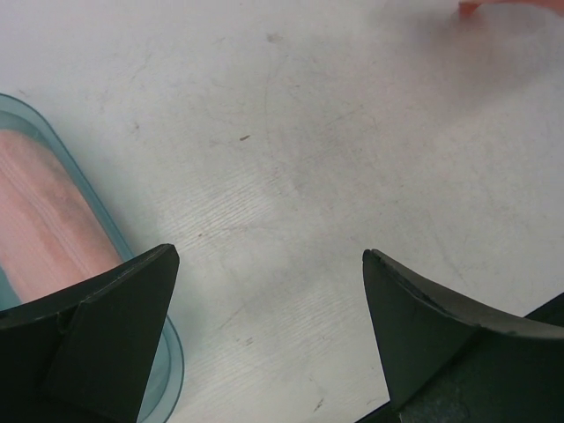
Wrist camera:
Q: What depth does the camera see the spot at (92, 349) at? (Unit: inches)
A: 3.3 in
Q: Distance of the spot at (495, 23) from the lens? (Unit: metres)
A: 0.438 m
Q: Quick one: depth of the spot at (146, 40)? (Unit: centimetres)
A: 40.5 cm
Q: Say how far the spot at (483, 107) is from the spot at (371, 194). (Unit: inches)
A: 7.2 in
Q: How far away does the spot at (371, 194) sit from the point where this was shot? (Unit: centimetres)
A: 40.9 cm
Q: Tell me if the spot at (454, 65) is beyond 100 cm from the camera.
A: no
